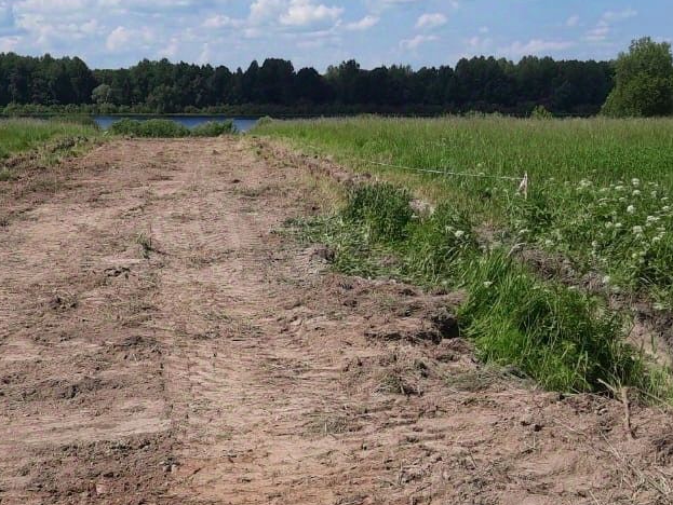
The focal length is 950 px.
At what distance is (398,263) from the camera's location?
36.0 ft

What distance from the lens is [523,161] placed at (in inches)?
702

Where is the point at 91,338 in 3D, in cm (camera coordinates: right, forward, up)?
(-204, 769, -71)

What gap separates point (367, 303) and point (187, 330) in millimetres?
1778

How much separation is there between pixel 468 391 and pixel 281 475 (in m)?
1.87

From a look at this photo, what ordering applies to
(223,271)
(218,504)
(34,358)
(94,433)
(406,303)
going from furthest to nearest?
(223,271), (406,303), (34,358), (94,433), (218,504)

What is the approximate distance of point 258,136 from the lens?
150ft

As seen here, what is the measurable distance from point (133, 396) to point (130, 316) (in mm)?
2224

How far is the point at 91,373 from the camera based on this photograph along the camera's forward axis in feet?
22.1

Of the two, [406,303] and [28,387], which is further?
[406,303]

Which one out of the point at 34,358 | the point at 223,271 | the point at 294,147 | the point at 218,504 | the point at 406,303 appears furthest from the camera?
the point at 294,147

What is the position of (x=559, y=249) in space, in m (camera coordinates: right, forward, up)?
(2.46, 10.82, 0.02)

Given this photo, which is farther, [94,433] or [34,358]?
[34,358]

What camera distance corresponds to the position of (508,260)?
921 centimetres

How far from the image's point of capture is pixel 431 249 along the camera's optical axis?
1075 centimetres

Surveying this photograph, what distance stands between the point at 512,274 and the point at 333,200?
28.5 ft

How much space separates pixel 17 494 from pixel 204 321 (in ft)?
12.2

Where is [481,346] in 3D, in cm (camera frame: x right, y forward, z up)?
(113, 754, -75)

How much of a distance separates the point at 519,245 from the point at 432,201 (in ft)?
13.6

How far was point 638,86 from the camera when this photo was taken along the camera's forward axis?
64.1m

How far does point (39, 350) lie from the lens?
7384mm

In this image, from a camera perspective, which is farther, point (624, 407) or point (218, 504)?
point (624, 407)

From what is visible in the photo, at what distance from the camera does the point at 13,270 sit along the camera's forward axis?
35.1 feet
